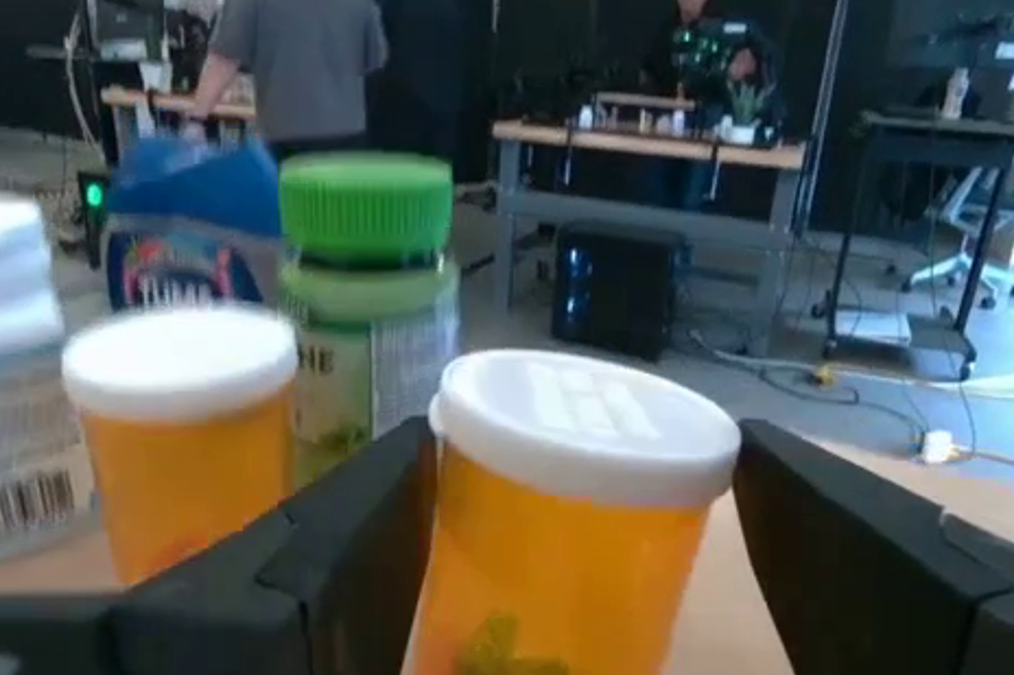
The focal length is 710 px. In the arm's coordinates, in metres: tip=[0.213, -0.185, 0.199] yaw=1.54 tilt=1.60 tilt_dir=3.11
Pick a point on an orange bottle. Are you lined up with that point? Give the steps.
Orange bottle: at (556, 538)
Spot straight below the gripper: (586, 447)
Offset right in the picture ~ -0.005 m
Offset up in the picture ~ -0.020 m
Picture right, in the arm's axes = (cos(yaw), sin(yaw)) = (cos(1.54), sin(1.54)) = (0.031, 1.000)
Picture up, in the arm's axes = (-sin(yaw), cos(yaw)) = (-1.000, 0.031)
Move = offset right * picture right + offset up * picture up = -0.005 * (0.031, 1.000) + (-0.020) * (-1.000, 0.031) = (0.020, -0.006) m
Goal = tip + move = (0.213, -0.185) + (0.020, -0.006) = (0.233, -0.191) m
Length of the move = sqrt(0.020**2 + (-0.006)**2) = 0.021 m
Lined up (within 0.02 m)? 0.021 >= 0.02, so no
